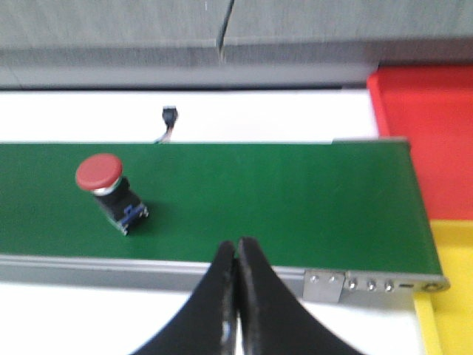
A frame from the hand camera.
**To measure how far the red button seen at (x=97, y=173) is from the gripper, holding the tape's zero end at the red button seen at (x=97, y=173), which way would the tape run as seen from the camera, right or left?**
right

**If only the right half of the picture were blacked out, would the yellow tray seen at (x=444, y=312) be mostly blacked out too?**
yes

